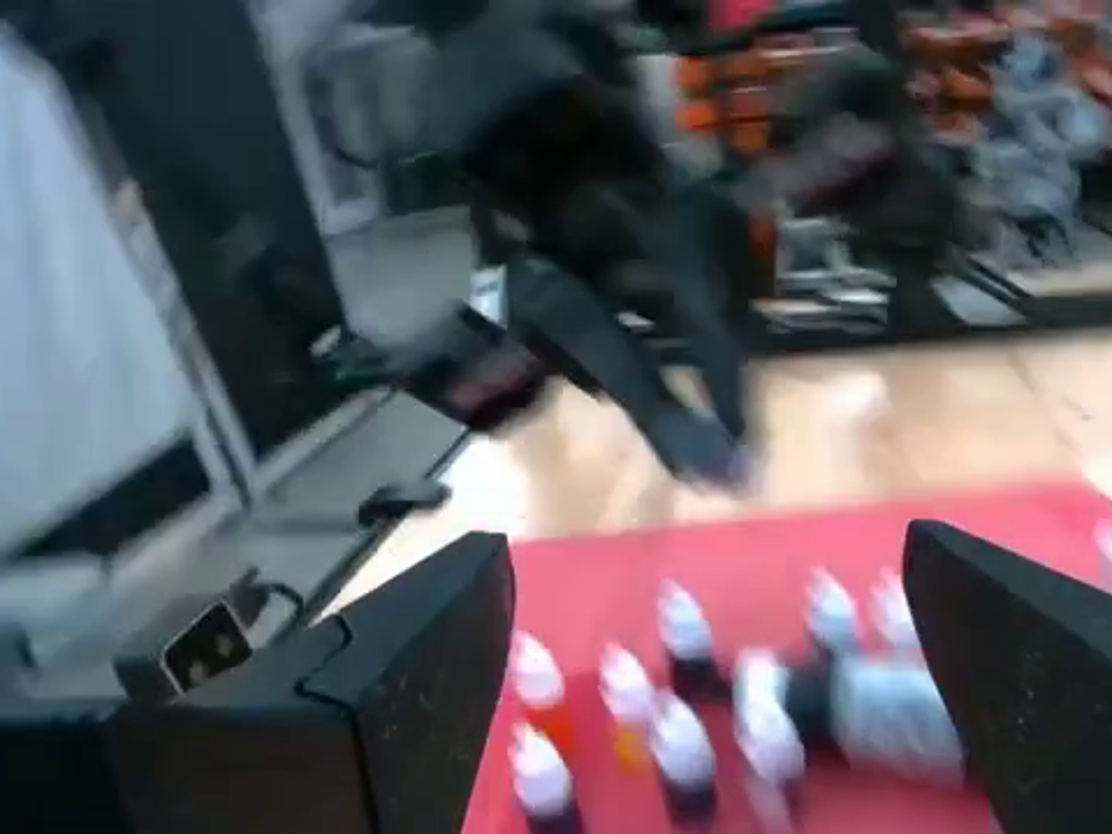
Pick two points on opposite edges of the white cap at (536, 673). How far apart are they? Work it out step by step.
True size ≈ 2.6 cm
Edges: (530, 635), (541, 704)
Size in the image = √((541 − 530)² + (704 − 635)²) = 70 px
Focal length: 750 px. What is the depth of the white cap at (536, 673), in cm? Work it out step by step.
Distance from the camera = focal length × true size ÷ size in the image = 750 × 2.6 ÷ 70 = 27.9 cm
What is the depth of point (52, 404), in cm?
208.8
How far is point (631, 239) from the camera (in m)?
0.236
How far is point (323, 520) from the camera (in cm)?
50.1
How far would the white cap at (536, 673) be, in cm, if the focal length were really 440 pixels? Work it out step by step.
Distance from the camera = focal length × true size ÷ size in the image = 440 × 2.6 ÷ 70 = 16.3 cm
